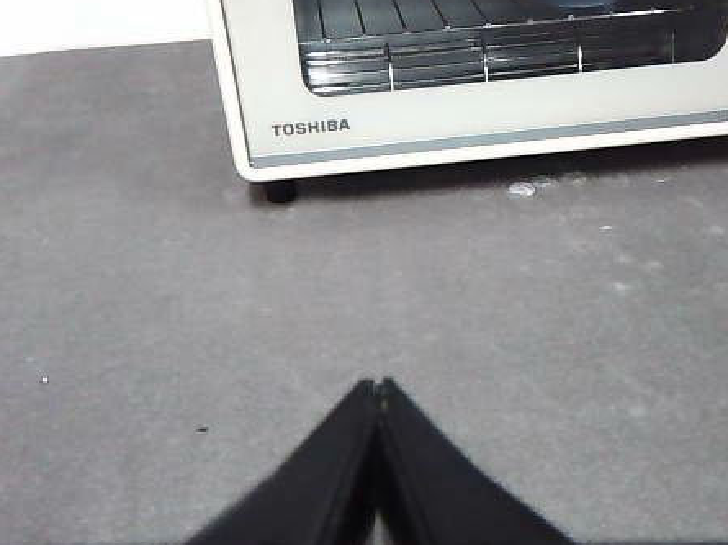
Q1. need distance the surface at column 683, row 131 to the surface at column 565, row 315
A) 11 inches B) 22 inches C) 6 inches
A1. C)

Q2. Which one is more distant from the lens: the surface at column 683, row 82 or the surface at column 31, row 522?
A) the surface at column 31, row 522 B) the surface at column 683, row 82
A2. B)

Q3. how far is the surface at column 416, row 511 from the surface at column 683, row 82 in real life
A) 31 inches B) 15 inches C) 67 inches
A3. B)

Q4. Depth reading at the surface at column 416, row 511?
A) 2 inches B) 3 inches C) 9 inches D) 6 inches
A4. B)

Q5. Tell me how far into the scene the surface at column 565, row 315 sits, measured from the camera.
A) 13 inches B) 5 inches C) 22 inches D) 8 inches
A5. A)

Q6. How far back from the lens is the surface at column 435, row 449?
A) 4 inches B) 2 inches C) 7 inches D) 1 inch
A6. A)

